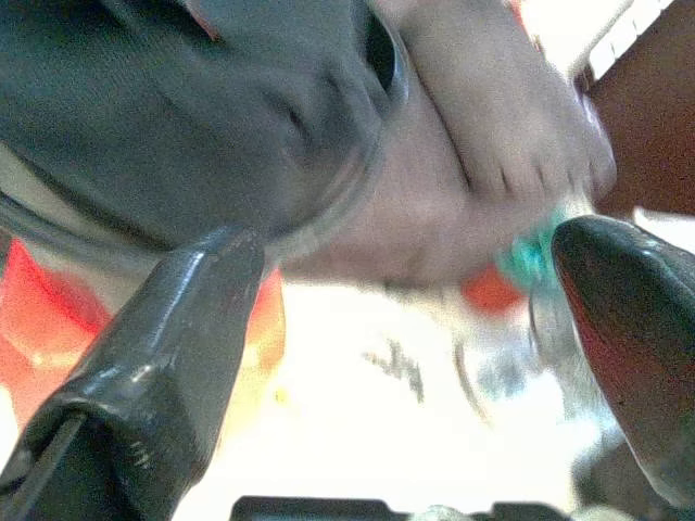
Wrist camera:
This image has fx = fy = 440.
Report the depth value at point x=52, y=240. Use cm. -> 21.3 centimeters
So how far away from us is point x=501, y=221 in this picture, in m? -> 0.956 meters
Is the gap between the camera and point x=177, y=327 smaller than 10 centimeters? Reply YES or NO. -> YES
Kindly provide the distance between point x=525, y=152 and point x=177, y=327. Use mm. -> 858 millimeters
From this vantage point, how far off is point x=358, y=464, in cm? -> 84.8 centimeters
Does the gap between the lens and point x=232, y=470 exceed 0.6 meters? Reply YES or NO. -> YES
